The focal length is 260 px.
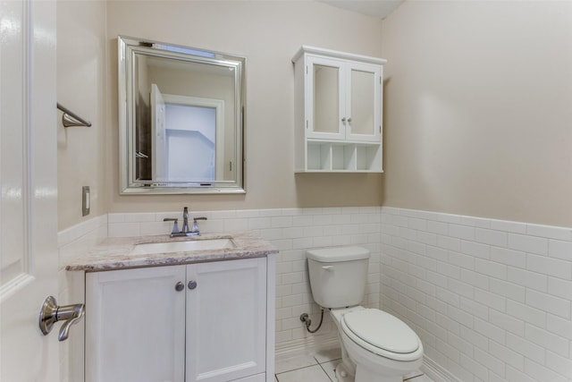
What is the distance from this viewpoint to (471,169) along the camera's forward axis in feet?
4.77

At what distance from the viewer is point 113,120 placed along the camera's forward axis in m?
1.51

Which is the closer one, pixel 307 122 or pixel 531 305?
pixel 531 305

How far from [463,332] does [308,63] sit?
1851 mm

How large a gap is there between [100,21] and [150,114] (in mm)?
505

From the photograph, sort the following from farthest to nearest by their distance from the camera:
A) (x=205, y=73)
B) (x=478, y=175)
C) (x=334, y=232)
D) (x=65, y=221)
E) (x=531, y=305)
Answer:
(x=334, y=232), (x=205, y=73), (x=478, y=175), (x=531, y=305), (x=65, y=221)

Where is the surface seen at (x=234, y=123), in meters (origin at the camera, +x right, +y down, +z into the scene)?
(-0.34, -0.44, 1.72)

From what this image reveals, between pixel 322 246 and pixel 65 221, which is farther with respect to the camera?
pixel 322 246

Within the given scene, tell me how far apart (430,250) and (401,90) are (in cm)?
114

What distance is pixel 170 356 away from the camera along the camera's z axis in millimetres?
1162

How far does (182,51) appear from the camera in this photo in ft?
5.28

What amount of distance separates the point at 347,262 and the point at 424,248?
51 centimetres

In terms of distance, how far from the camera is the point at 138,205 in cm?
156

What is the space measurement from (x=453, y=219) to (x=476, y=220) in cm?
13

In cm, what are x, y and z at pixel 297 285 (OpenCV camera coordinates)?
(8, 67, 187)

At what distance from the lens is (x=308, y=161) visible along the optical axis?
1.94 metres

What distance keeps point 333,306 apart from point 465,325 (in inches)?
29.1

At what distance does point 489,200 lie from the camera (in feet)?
4.50

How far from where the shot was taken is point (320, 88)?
1.78 metres

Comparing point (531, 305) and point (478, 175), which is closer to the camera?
point (531, 305)

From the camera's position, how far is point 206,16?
1662mm

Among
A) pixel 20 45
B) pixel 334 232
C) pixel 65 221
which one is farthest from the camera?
pixel 334 232

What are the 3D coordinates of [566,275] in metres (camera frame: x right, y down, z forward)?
(1.15, 0.35, 1.08)
